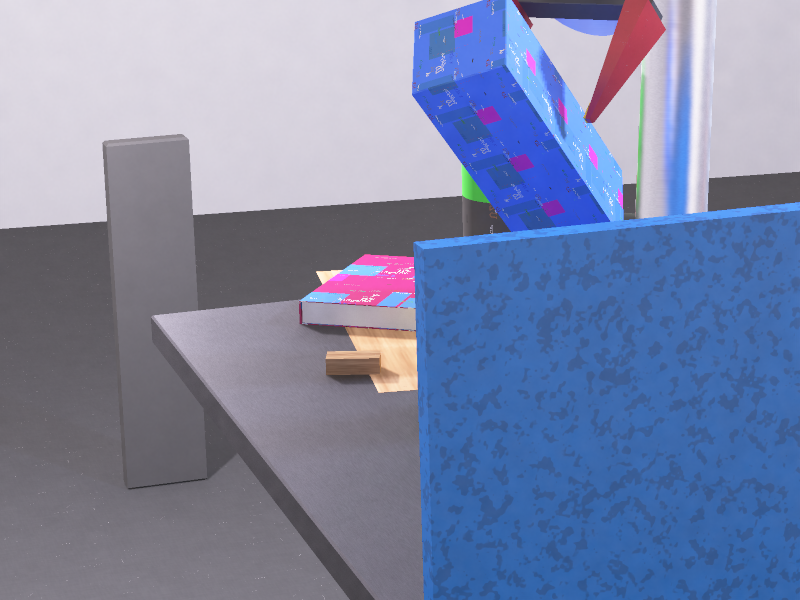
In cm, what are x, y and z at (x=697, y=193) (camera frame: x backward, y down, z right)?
(-199.8, -8.9, 25.0)

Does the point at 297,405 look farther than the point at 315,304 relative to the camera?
No

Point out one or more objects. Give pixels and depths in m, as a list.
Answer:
- block (353,362): 2.161 m

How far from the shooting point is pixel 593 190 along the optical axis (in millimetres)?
1721

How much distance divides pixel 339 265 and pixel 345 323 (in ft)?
9.747

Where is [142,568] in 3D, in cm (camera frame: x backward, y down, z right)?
(-355.8, 40.1, -38.5)

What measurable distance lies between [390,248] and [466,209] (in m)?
3.274

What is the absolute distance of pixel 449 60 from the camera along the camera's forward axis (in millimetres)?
1637

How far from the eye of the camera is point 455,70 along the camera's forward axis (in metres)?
1.629

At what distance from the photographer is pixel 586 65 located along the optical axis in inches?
232.33

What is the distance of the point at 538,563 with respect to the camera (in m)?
1.493

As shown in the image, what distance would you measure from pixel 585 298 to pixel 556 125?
0.829ft

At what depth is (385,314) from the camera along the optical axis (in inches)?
90.66

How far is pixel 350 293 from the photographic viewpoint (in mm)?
2347

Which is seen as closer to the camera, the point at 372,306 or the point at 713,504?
the point at 713,504

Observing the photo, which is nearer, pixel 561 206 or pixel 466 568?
pixel 466 568

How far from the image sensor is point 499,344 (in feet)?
4.752

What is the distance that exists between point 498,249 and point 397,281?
95.6 centimetres
